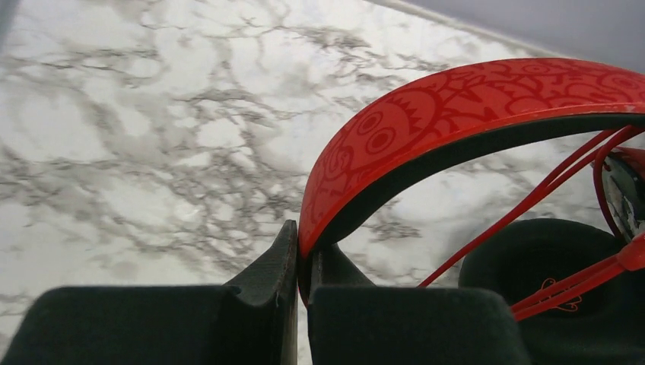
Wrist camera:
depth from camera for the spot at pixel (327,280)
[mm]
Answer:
80 millimeters
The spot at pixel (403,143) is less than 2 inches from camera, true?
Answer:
no
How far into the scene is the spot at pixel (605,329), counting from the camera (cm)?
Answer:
14.6 centimeters
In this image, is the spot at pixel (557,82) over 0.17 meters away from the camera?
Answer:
no
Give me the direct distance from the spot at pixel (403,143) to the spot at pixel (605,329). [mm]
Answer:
141 millimeters
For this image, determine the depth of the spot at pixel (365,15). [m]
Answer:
0.483 meters
